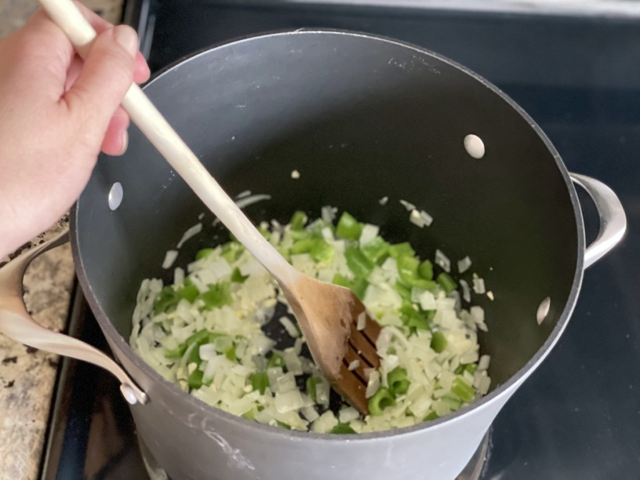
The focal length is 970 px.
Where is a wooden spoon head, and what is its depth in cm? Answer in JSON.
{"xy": [336, 335], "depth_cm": 58.7}
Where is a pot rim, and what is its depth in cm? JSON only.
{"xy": [373, 435], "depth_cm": 42.1}
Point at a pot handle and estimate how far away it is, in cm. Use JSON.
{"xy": [606, 217], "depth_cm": 50.0}
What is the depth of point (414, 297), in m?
0.660
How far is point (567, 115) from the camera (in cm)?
68.9
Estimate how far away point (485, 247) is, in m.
0.615
